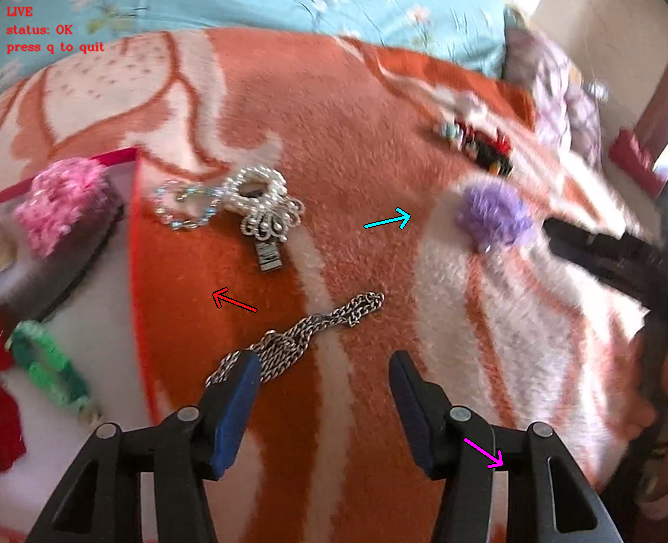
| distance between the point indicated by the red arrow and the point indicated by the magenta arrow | 19.3 cm |
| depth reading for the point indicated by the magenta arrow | 6.2 cm |
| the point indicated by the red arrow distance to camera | 19.5 cm |
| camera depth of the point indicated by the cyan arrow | 25.1 cm |
